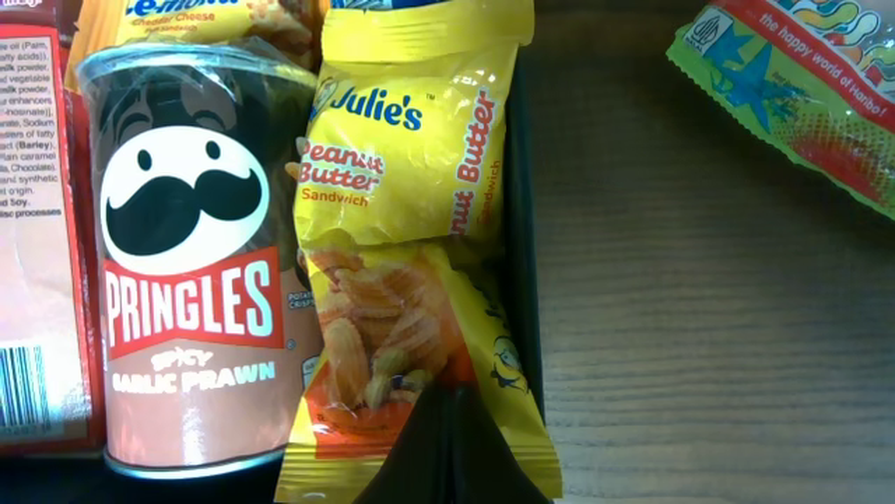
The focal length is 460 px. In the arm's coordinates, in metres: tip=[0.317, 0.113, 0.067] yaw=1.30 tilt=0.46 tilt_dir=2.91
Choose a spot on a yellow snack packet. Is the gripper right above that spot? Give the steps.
Yellow snack packet: at (411, 317)
Going straight down, the gripper lands at: (448, 348)
Error right in the picture ≈ -0.007 m
Error up in the picture ≈ 0.020 m
Picture right, in the arm's axes = (cos(yaw), sin(yaw)) = (cos(1.30), sin(1.30)) = (0.267, 0.964)
Picture up, in the arm's axes = (-sin(yaw), cos(yaw)) = (-0.964, 0.267)
Move = error right * picture right + error up * picture up = -0.007 * (0.267, 0.964) + 0.020 * (-0.964, 0.267) = (-0.021, -0.001) m
Target = tip + move = (0.317, 0.113) + (-0.021, -0.001) = (0.296, 0.112) m
Distance to move = sqrt((-0.021)^2 + (-0.001)^2) = 0.021 m
Lined up (within 0.02 m)? 0.021 >= 0.02, so no
